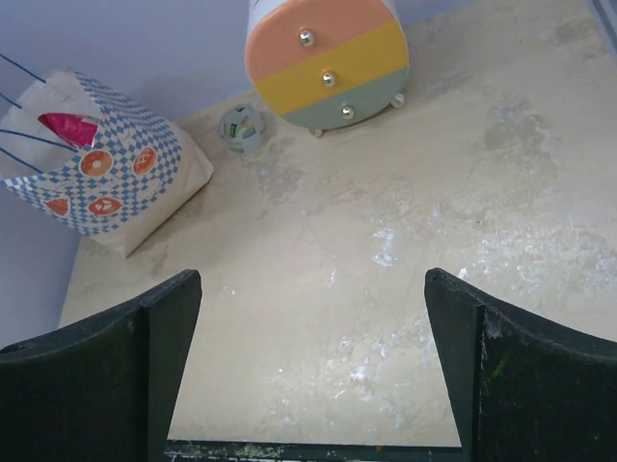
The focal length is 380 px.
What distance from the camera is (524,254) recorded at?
0.479 metres

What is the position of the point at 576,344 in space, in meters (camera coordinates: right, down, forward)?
(0.052, 0.022, 0.075)

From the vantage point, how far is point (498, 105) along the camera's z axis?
0.567m

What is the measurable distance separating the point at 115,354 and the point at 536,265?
501 mm

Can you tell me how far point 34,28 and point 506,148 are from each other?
0.878 meters

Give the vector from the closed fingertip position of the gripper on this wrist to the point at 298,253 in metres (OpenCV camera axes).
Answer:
(-0.026, 0.013, 0.480)

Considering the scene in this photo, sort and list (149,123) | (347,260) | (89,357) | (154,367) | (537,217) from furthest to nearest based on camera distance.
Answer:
(149,123), (347,260), (537,217), (154,367), (89,357)

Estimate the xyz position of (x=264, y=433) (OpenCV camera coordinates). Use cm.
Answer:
(-7.3, 28.6, 54.3)

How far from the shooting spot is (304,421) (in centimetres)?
52.6

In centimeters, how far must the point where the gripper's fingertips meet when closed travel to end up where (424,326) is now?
39.5

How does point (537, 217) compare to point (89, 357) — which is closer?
point (89, 357)

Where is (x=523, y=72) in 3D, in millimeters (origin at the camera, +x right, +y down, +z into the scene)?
(316, -249, 569)

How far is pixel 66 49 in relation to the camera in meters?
0.761

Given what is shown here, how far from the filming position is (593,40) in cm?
53.9

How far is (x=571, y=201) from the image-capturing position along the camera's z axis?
18.79 inches

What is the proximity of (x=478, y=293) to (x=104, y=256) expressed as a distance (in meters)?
0.910

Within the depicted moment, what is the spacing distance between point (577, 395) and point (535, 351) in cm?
1.3

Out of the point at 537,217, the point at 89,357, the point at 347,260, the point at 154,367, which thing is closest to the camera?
the point at 89,357

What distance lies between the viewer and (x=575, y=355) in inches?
2.56

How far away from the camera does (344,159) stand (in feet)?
2.155

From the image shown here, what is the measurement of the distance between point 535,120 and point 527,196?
4.75 inches

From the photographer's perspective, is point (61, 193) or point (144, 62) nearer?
point (61, 193)

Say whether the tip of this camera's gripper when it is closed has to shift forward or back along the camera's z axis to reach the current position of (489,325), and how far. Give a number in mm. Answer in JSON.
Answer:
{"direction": "back", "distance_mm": 55}

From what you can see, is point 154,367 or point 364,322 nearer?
point 154,367

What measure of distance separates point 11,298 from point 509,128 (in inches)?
39.23

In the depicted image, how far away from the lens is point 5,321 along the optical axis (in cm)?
76.9

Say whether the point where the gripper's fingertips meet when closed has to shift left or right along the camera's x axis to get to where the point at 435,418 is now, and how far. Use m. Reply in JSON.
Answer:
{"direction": "right", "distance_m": 0.148}
